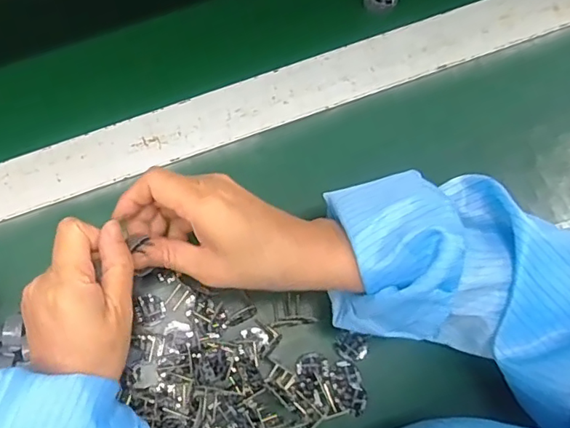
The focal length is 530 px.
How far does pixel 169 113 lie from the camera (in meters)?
0.440

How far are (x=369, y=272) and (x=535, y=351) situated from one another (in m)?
0.122

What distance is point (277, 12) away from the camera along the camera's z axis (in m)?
0.565

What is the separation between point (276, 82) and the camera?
1.525 feet

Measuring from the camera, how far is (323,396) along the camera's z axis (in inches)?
15.92

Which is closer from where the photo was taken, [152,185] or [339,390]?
[152,185]

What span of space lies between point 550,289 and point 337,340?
0.139m

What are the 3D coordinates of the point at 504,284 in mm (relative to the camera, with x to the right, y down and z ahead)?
(131, 44, 370)

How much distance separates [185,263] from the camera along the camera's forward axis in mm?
339

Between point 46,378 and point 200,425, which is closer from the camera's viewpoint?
point 46,378

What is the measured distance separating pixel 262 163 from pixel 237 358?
0.536 feet

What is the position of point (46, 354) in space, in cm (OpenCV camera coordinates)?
(-14.6, 8.7, 29.9)

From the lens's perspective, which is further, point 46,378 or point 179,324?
point 179,324

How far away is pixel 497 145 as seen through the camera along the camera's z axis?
0.499 m

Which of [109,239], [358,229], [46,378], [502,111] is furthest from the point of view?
[502,111]

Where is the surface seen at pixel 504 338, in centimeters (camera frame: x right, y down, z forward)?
(13.4, 8.0, 38.0)

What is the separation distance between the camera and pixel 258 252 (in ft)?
1.065

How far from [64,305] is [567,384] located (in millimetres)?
296

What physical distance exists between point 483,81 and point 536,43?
57 millimetres

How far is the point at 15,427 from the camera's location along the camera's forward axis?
0.264 meters

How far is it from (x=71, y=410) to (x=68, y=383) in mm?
15

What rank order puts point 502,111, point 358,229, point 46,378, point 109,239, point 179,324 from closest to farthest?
point 46,378
point 109,239
point 358,229
point 179,324
point 502,111

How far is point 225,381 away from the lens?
1.291 feet
